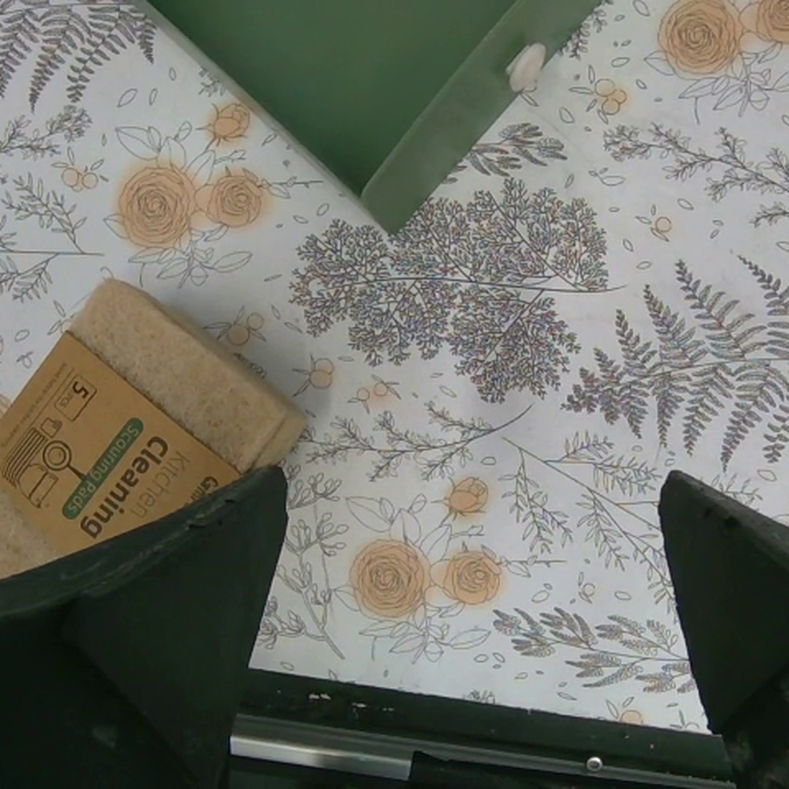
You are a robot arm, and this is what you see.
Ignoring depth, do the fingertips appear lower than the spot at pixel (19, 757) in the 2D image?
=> No
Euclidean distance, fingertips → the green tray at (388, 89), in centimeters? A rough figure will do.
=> 24 centimeters
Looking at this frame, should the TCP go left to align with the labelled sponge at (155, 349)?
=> Yes
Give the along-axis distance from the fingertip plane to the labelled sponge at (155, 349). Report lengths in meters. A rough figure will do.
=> 0.11 meters
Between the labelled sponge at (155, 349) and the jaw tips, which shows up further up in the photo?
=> The labelled sponge at (155, 349)
